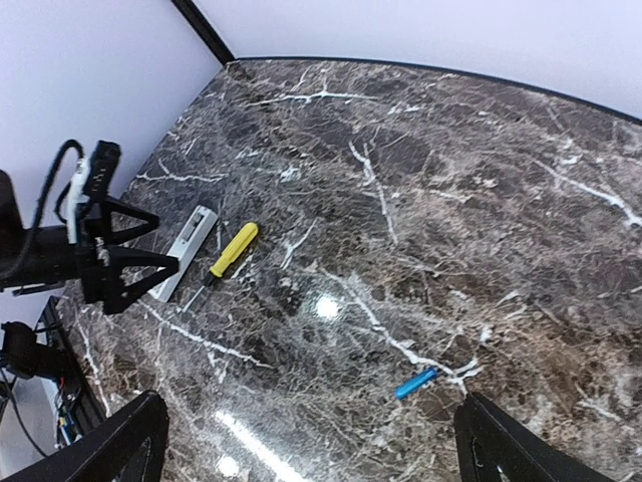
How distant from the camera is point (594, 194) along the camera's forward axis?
0.279m

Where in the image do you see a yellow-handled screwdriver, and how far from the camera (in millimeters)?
(233, 249), 431 millimeters

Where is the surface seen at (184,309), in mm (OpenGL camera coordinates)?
(-173, -92, -441)

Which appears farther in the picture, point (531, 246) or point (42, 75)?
point (42, 75)

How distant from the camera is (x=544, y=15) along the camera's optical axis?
0.941 feet

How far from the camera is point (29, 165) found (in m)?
0.517

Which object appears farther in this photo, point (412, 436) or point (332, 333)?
point (332, 333)

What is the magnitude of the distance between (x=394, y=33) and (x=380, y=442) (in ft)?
1.801

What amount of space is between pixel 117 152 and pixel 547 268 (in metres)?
0.415

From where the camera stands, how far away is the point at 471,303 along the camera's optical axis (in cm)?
29.7

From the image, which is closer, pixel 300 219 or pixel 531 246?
pixel 531 246

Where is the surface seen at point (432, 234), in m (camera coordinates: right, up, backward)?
(0.127, 0.008, -0.344)

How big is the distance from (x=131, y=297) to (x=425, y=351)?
28.2cm

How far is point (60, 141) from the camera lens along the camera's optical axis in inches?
21.81

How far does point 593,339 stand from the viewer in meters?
0.229

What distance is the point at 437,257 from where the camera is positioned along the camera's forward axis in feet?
1.086

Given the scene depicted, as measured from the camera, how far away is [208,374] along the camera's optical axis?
381mm

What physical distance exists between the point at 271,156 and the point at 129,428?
0.466 m
